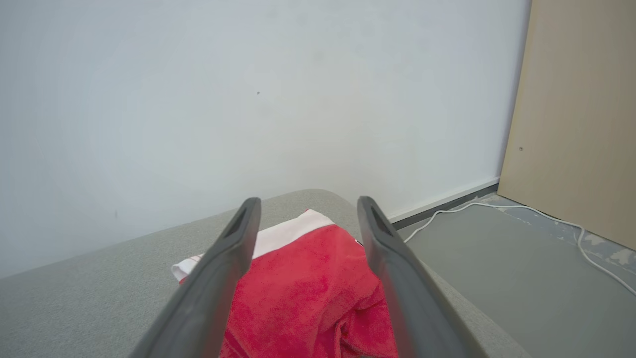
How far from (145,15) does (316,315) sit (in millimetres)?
554

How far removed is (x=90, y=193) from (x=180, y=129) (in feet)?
0.746

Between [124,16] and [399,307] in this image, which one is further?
[124,16]

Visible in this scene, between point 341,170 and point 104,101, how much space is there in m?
0.554

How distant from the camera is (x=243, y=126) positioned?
0.562 m

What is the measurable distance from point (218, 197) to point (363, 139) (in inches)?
16.41

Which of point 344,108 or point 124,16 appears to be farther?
point 344,108

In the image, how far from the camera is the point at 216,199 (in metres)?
0.601

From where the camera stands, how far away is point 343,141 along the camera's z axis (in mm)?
675

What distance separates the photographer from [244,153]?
585 millimetres

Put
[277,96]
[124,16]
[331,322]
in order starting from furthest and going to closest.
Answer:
[277,96], [124,16], [331,322]

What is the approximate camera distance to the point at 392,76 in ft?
2.156

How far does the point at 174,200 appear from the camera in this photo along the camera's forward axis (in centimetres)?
56.5

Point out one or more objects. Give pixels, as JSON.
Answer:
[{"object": "beige panel", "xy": [576, 125]}, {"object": "white cable", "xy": [467, 205]}, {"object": "grey floor", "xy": [497, 278]}]

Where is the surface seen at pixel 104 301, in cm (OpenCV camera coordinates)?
(-22.4, 13.2, 25.1)

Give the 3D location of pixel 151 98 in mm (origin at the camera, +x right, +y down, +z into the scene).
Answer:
(-323, -156, 477)

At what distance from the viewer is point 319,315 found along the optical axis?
0.177 meters

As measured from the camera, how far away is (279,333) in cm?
17.6
